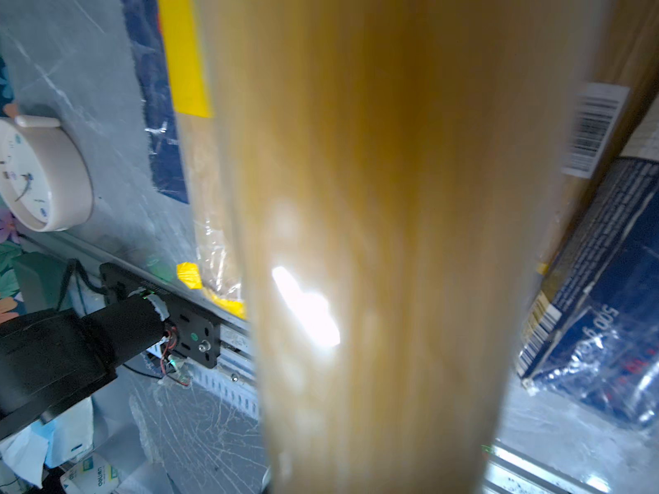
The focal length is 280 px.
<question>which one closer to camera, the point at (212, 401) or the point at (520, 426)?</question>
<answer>the point at (520, 426)</answer>
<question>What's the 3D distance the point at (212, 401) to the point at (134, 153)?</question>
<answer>303mm</answer>
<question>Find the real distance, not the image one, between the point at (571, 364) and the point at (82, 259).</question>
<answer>574mm</answer>
